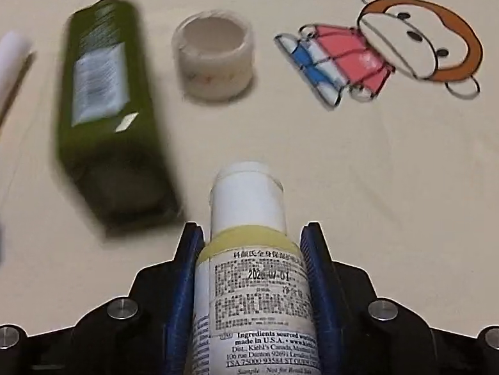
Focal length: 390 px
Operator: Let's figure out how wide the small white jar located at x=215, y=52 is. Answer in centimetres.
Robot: 3.2
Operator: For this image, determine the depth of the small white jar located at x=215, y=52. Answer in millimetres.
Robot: 153
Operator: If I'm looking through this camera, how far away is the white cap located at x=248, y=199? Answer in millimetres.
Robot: 109
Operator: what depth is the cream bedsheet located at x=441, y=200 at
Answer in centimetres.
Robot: 13.6
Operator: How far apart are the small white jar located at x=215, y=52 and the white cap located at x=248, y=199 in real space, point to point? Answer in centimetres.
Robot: 6.8
